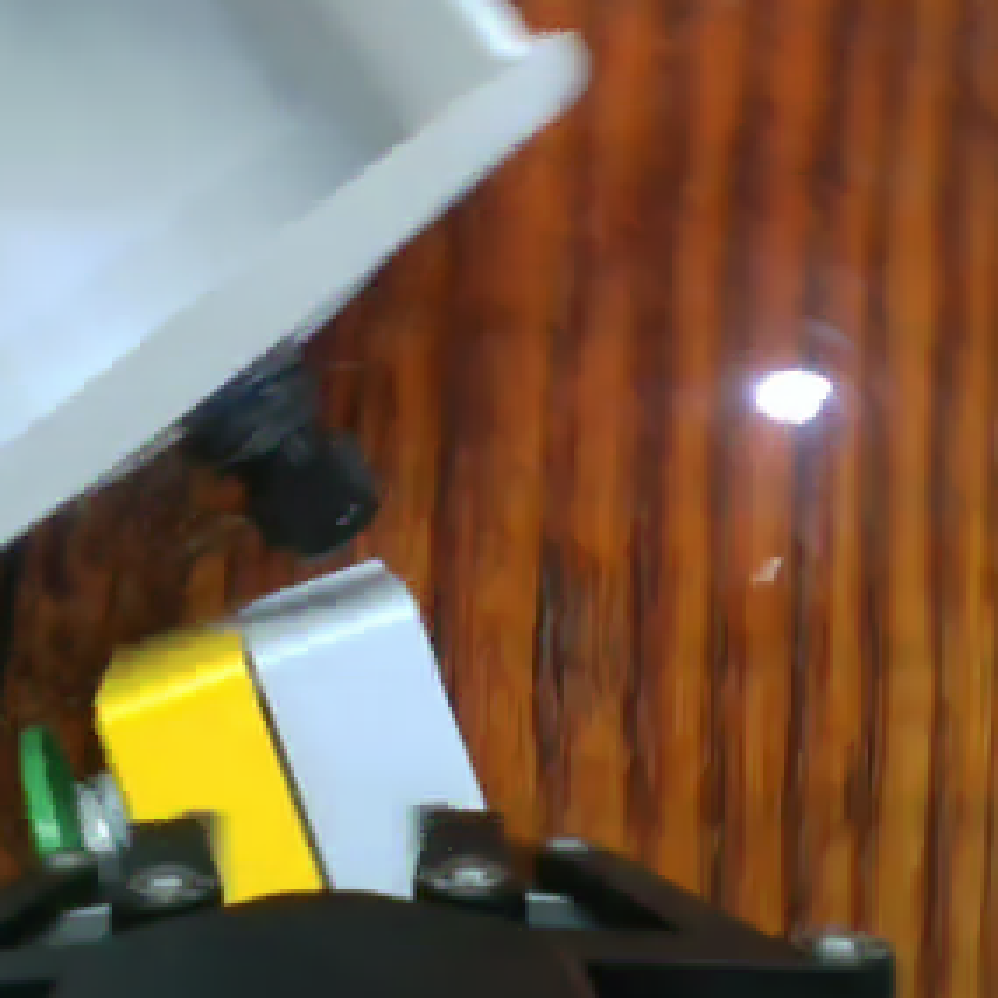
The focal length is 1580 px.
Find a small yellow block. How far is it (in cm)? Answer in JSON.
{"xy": [190, 751], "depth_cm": 30.1}
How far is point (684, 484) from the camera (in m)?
0.38
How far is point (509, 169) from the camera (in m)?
0.38
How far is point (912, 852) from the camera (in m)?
0.39
